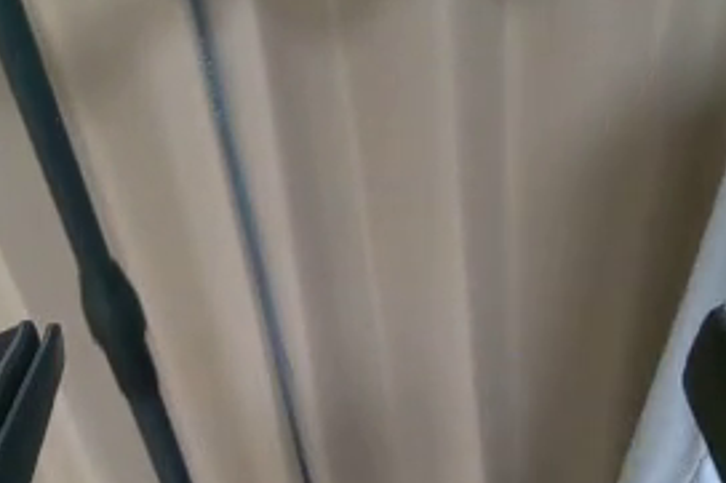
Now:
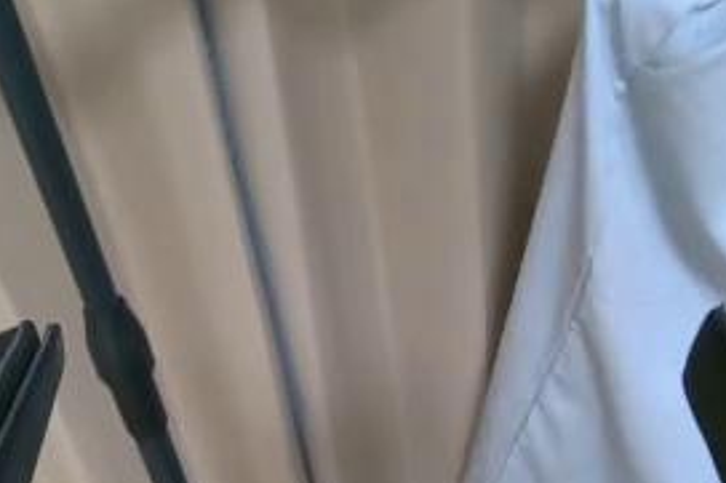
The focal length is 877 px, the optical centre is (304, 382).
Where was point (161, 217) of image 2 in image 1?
[158, 202]
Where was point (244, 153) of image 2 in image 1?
[237, 142]
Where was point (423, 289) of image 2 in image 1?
[408, 273]
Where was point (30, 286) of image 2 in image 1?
[34, 267]
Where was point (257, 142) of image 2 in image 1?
[249, 132]
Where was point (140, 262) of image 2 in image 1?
[138, 246]
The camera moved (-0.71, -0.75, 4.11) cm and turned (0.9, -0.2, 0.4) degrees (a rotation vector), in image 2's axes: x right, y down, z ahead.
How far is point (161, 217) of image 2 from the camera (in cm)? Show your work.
Match in image 1: (158, 202)
Lens distortion: small
With the camera's turn undone = (158, 202) rotated by (-0.9, 0.2, -0.4) degrees = (160, 217)
Disparity in x = 160 - 161 = -1 px, too small to triangulate
Depth ~ 73.1 cm
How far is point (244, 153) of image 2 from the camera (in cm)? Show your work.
Match in image 1: (237, 142)
Lens distortion: small
With the camera's turn undone = (237, 142) rotated by (-0.9, 0.2, -0.4) degrees = (239, 157)
Disparity in x = 239 - 244 = -5 px, too small to triangulate
Depth ~ 67.8 cm
